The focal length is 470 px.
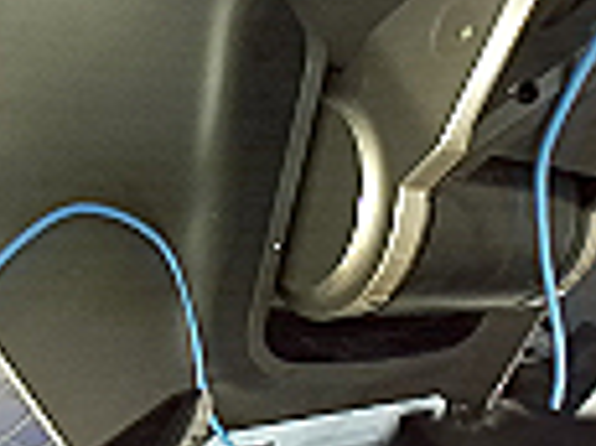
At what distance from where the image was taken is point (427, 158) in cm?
19.3

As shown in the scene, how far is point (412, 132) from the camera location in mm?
199

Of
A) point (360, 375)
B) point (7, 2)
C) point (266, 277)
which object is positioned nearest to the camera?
point (7, 2)

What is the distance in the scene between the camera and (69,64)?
8.15 inches

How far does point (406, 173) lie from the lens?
0.200 meters

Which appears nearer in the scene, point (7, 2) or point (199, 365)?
point (7, 2)

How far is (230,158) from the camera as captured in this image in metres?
0.249

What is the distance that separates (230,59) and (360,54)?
6.7cm

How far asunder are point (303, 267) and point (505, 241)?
0.334ft

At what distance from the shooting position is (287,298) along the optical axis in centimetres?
25.3

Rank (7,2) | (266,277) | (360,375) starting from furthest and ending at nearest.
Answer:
1. (360,375)
2. (266,277)
3. (7,2)

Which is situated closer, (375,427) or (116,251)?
(116,251)

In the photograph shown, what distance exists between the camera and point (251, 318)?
0.252 meters

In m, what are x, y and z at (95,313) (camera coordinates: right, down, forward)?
(-0.106, 0.048, 0.234)

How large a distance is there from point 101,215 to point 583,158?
227 mm

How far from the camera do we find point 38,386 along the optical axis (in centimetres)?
22.4

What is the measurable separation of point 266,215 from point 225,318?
0.223 feet

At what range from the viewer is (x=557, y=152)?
8.27 inches

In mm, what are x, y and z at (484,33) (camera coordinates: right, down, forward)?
(68, -69, 178)

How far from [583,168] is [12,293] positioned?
275 millimetres

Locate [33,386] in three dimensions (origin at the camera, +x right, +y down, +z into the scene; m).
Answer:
(-0.134, 0.083, 0.223)

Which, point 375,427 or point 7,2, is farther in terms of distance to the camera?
point 375,427

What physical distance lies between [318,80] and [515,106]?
0.087 meters
